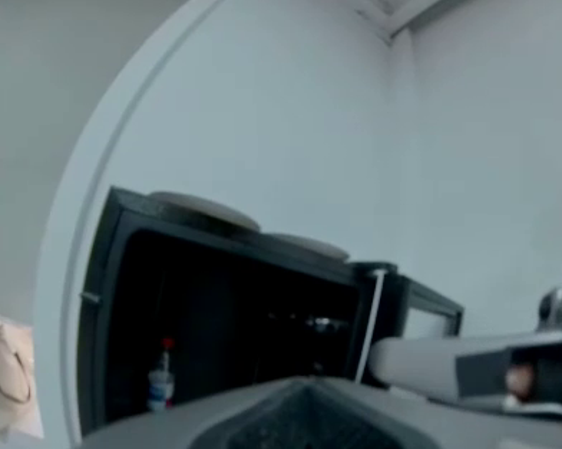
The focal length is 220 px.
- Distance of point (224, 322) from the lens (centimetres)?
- Roughly 48.9 cm from the viewpoint.
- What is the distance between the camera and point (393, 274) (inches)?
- About 11.1 in.
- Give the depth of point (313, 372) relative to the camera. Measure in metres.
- Roughly 0.320 m from the viewpoint.
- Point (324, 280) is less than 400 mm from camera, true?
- Yes
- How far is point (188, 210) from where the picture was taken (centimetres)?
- Roughly 22.3 cm from the viewpoint.
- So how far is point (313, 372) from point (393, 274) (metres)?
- I get 0.223 m.
